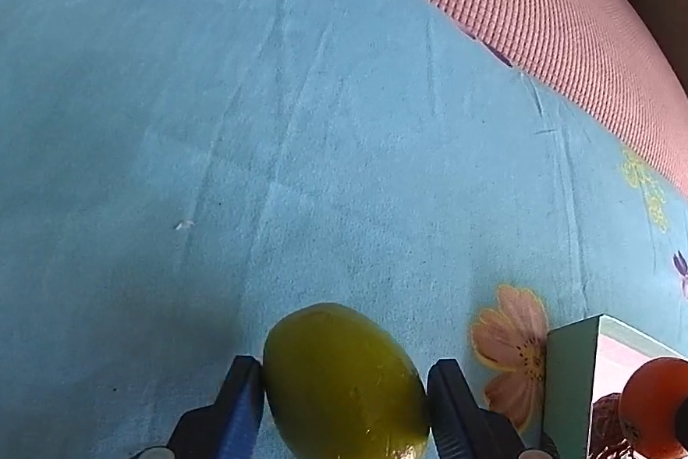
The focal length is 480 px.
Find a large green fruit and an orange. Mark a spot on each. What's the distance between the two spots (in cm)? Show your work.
Large green fruit: pixel (346, 396), depth ≈ 10.8 cm
Orange: pixel (654, 393), depth ≈ 12.0 cm
Difference across the image ≈ 9.6 cm
Depth difference = 12.0 − 10.8 = 1.2 cm
Total distance = √(difference across the image² + depth difference²) = √(9.6² + 1.2²) = 9.7 cm
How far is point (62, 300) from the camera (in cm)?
12.2
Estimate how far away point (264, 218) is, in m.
0.165
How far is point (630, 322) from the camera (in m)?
0.263
